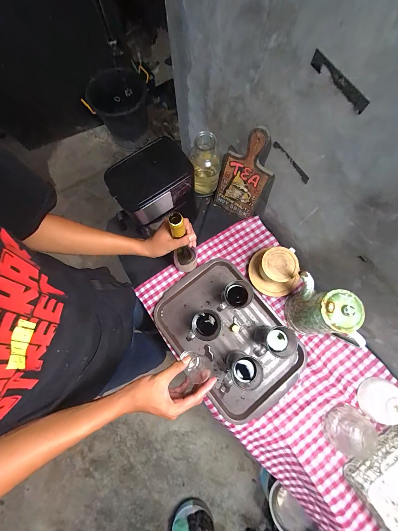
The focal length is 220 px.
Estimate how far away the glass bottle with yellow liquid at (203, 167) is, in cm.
71.0
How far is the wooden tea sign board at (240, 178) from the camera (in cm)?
64.9
